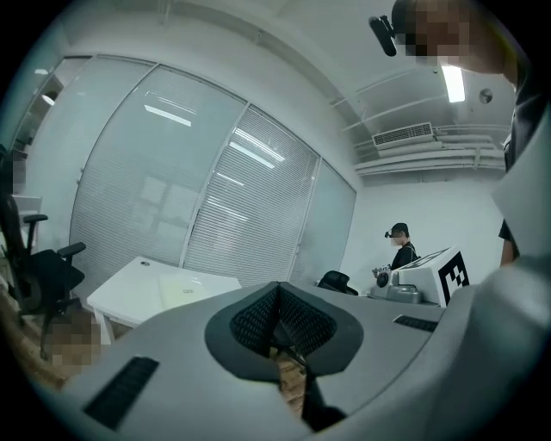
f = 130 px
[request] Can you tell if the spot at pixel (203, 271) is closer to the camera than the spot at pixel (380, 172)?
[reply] yes
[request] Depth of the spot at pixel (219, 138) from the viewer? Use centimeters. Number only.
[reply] 93
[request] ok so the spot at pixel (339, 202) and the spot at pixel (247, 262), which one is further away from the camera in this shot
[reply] spot at pixel (339, 202)
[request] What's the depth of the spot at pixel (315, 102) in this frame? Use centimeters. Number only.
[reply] 148
